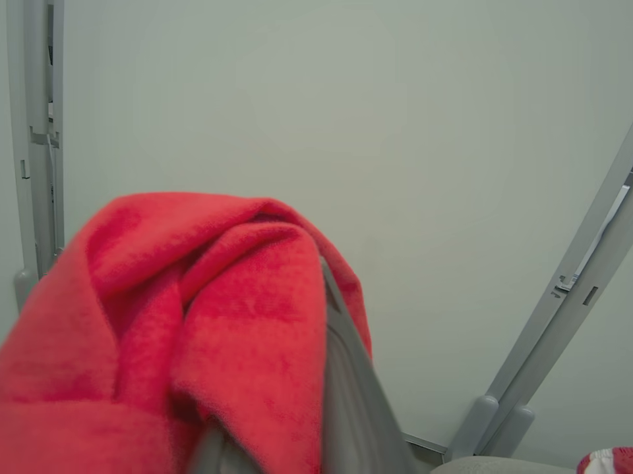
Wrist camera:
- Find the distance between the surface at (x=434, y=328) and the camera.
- ~62.0 centimetres.
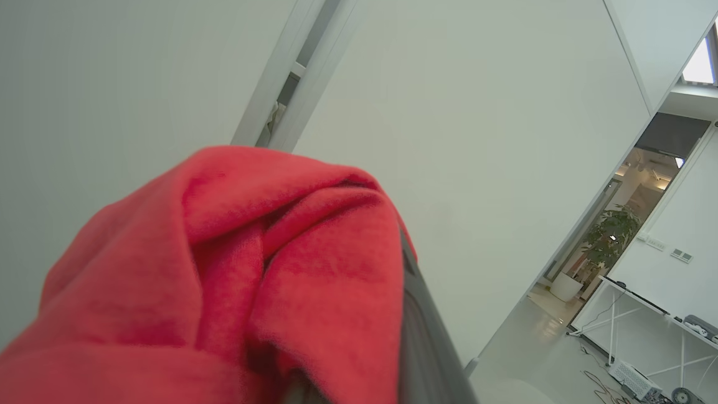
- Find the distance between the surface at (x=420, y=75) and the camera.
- ~53.0 centimetres.
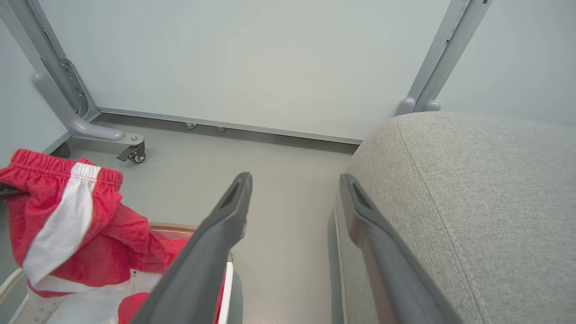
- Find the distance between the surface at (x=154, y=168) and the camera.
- ~65.6 centimetres.
